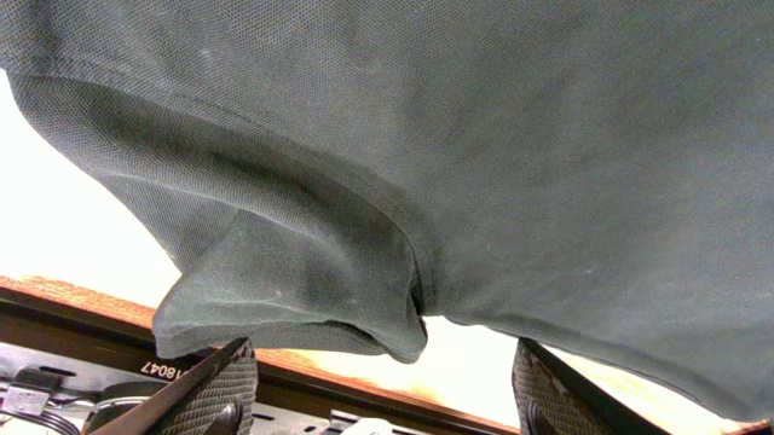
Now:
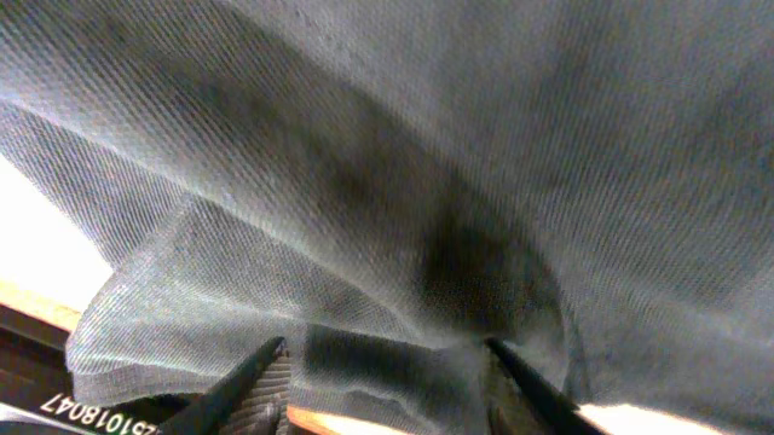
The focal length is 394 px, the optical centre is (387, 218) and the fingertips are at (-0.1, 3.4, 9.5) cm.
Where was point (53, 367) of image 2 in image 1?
[153, 353]
